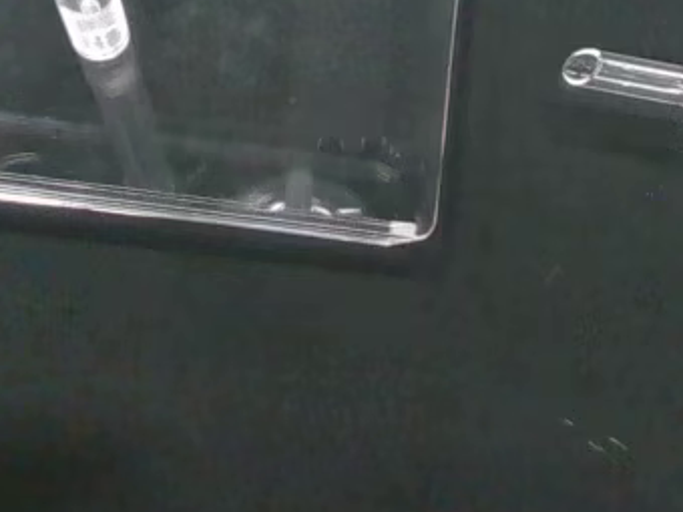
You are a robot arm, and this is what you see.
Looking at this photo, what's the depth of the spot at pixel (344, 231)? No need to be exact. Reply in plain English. About 340 mm.
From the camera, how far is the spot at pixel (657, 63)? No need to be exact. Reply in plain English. Its depth is about 350 mm.
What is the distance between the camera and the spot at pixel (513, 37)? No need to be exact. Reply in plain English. Somewhere near 359 mm.
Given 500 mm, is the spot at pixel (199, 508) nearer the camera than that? Yes
